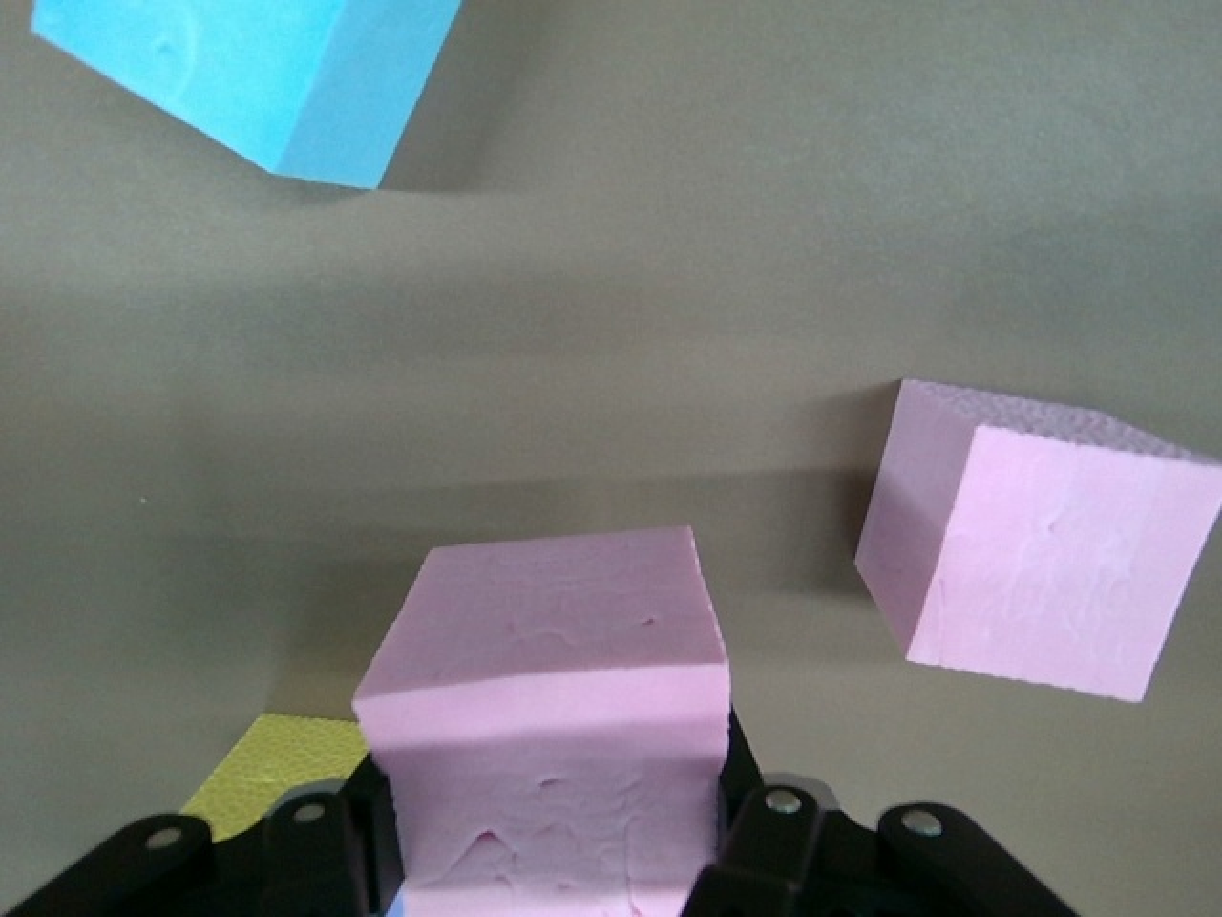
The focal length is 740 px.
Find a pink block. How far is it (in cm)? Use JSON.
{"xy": [541, 705], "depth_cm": 11.7}
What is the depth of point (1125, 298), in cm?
21.3
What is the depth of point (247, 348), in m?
0.239
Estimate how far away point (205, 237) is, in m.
0.230
